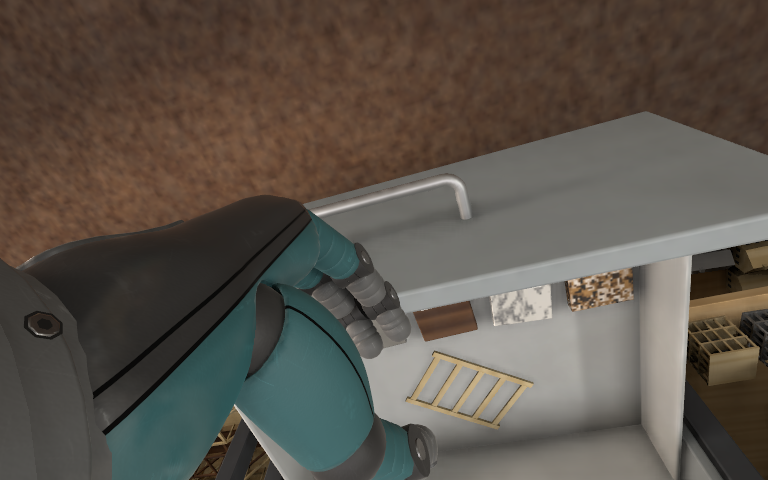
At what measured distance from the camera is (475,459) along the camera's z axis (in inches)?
24.21

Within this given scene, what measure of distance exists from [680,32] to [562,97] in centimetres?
26.6

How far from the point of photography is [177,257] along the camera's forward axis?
7.1 cm

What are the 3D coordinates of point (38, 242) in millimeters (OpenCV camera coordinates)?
(-1081, 8, 1249)

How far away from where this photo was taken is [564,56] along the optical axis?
918 mm

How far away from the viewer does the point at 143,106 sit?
1.029 m

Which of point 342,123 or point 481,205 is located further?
point 342,123

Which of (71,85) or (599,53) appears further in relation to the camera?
(71,85)

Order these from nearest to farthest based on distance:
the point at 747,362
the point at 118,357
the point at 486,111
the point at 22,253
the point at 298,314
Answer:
the point at 118,357 < the point at 298,314 < the point at 747,362 < the point at 486,111 < the point at 22,253

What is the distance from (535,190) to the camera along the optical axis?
0.332 m

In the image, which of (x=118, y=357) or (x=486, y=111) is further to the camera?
(x=486, y=111)

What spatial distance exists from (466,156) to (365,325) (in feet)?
2.994

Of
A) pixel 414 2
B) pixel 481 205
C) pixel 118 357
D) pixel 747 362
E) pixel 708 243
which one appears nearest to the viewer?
pixel 118 357

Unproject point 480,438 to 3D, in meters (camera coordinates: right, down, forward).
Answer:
(0.151, 0.310, 0.623)

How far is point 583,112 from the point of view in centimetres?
97.3

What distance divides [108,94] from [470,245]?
1124mm

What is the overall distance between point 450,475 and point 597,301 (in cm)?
34.9

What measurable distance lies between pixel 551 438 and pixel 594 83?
0.788 meters

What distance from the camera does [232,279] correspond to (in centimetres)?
7.8

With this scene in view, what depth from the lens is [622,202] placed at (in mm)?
276

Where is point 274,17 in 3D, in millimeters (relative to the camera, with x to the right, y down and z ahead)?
(-251, -510, 915)

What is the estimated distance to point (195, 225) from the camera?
9.1cm
